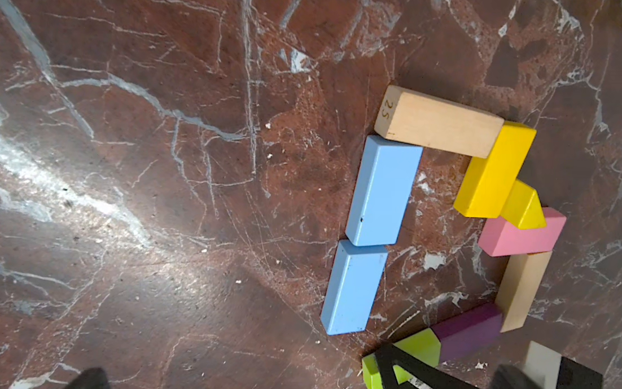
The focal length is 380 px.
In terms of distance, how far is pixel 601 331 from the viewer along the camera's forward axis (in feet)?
1.42

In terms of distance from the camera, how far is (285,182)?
209 mm

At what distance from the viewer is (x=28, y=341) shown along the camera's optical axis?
198mm

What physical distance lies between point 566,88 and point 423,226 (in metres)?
0.12

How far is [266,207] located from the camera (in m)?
0.21

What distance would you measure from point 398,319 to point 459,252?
0.218 feet

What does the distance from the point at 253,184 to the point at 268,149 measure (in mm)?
20

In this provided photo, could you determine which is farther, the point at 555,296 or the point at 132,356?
the point at 555,296

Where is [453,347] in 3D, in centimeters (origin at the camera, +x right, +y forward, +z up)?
(11.4, 31.5, -11.4)

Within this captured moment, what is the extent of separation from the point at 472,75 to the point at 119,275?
0.22 m

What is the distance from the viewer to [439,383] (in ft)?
0.87

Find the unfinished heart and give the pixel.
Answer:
(524, 235)

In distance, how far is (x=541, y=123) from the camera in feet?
0.84

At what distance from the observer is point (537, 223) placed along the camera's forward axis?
0.837ft

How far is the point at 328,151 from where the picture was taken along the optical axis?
210mm

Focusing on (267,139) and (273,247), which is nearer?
(267,139)

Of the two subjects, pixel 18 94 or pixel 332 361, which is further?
pixel 332 361

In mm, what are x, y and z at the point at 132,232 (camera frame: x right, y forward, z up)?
(-90, 191, -18)
